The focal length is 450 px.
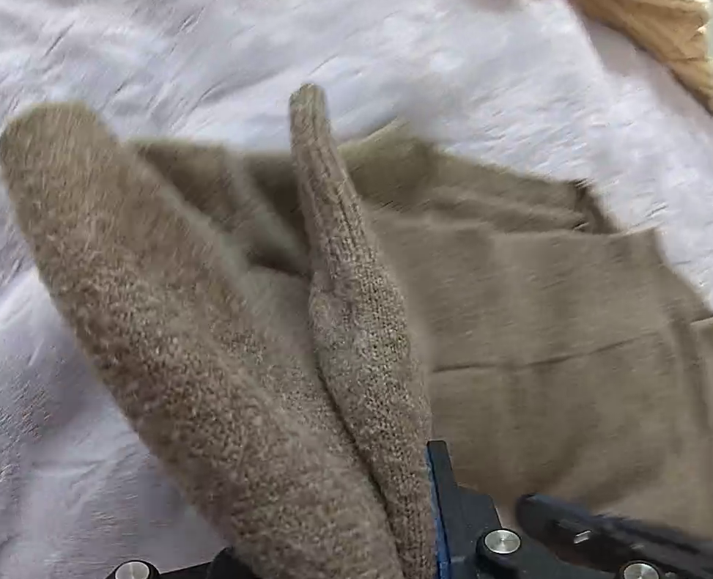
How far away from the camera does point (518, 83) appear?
31.3 cm

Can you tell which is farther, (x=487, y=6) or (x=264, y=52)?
(x=487, y=6)

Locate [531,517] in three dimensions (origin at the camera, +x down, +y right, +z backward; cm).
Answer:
(9.6, 7.4, -16.6)

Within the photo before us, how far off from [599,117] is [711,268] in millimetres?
197

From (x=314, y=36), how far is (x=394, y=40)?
0.169 ft

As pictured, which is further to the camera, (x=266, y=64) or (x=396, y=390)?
(x=266, y=64)

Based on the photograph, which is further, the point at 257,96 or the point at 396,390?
the point at 257,96

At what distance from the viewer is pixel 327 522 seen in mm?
65

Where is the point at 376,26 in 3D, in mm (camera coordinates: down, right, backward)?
(-178, 10, -269)

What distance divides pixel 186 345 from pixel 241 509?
2.6 centimetres

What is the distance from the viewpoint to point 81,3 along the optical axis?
214 millimetres

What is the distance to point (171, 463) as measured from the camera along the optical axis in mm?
62

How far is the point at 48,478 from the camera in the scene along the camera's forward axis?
0.144 metres

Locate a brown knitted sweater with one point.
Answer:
(560, 314)

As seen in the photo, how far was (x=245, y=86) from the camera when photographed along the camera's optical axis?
236 mm

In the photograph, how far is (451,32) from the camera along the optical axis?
293 millimetres

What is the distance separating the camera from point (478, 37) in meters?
0.309

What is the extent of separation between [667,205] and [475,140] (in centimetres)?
23.3
